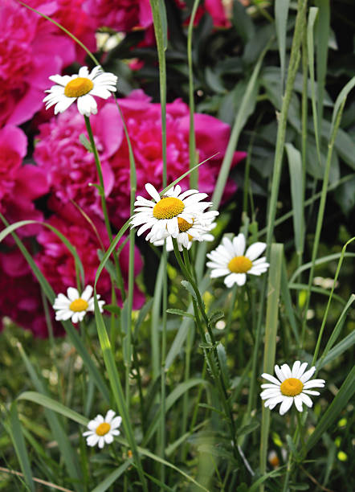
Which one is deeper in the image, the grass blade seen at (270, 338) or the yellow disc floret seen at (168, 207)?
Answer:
the grass blade
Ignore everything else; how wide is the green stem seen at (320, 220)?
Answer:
~4 mm
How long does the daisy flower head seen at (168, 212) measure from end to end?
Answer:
~47 mm
